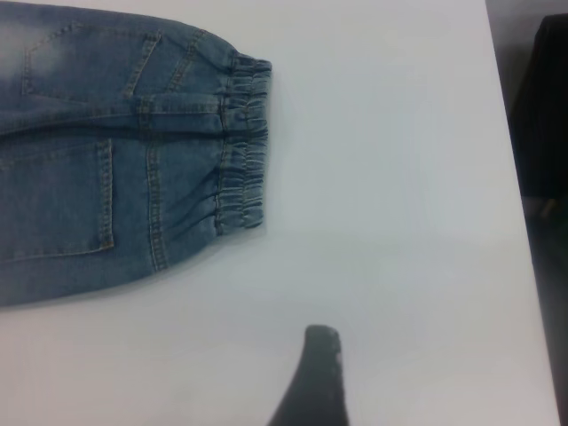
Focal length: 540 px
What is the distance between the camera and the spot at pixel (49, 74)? 521 mm
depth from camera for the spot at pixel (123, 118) 504 mm
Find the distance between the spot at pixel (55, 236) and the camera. 455 mm
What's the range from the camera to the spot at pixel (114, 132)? 507 mm
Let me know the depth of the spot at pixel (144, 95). 513 mm
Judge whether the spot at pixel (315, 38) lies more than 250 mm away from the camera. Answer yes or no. yes
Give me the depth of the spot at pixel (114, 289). 438 mm
